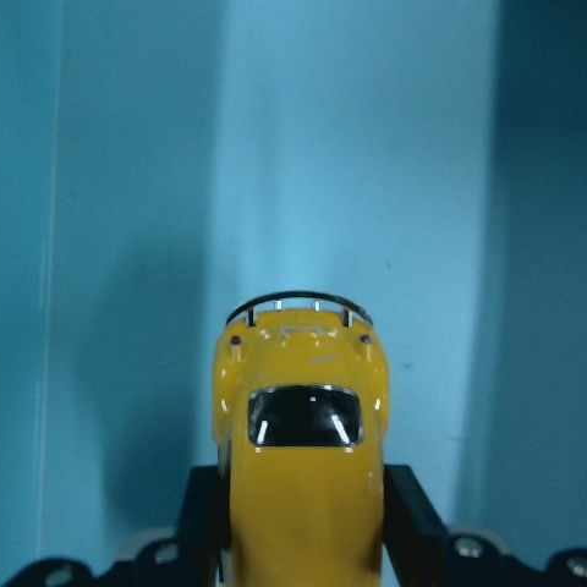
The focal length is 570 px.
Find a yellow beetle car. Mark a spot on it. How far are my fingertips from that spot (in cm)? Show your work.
Where the fingertips would meet: pixel (301, 502), depth ≈ 16.0 cm
Yellow beetle car: pixel (300, 378), depth ≈ 13.5 cm
Ahead = object depth - fingertip depth = 13.5 - 16.0 = -2.5 cm
Right of the fingertips ≈ -0.2 cm
Down from the fingertips ≈ -3.9 cm
Total distance = √(ahead² + right² + down²) = √((-2.5)² + (-0.2)² + (-3.9)²) = 4.6 cm
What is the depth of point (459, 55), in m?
0.20
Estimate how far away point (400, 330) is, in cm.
20.8
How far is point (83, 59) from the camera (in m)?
0.20
